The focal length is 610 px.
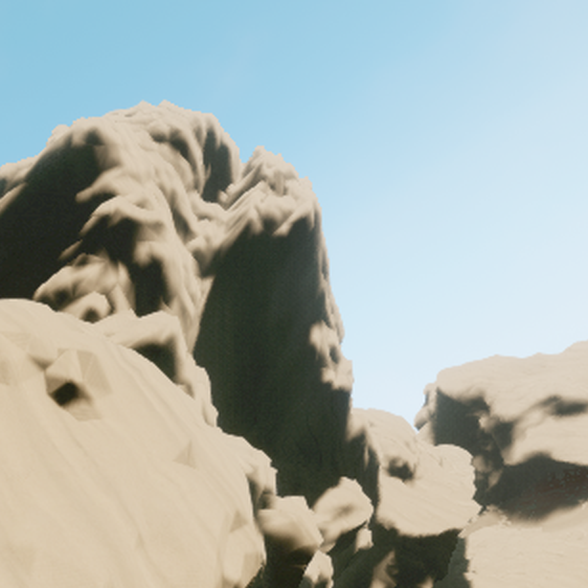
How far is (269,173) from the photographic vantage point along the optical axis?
41795 millimetres

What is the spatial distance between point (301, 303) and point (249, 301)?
5999 millimetres

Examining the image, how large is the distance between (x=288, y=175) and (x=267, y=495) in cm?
2606

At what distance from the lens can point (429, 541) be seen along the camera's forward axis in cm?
4722

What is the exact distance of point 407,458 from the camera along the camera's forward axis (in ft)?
178

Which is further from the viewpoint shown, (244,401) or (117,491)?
(244,401)

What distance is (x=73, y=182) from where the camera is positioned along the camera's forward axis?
30.3m

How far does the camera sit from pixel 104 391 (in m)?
13.4

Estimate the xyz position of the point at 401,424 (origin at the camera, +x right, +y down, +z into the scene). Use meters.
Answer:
(8.76, 11.16, 58.10)

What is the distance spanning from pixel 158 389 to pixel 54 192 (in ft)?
62.1

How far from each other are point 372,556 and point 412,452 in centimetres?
1036

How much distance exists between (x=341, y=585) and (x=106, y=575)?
40033 millimetres

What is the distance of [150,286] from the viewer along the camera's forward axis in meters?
28.9

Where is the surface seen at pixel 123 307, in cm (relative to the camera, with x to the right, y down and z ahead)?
(-778, 58, 2682)

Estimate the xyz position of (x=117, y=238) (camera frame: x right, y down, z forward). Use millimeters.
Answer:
(-8686, -2719, 28715)

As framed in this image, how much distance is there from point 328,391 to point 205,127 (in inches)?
808

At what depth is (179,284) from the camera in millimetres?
31149

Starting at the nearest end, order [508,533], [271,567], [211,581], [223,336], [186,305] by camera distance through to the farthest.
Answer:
[211,581] → [271,567] → [186,305] → [223,336] → [508,533]

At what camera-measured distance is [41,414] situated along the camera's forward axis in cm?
1182

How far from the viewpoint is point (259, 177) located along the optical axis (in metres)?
42.0

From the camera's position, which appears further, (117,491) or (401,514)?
(401,514)

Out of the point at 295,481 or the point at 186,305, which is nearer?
the point at 186,305

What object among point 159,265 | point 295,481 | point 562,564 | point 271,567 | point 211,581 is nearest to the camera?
point 211,581
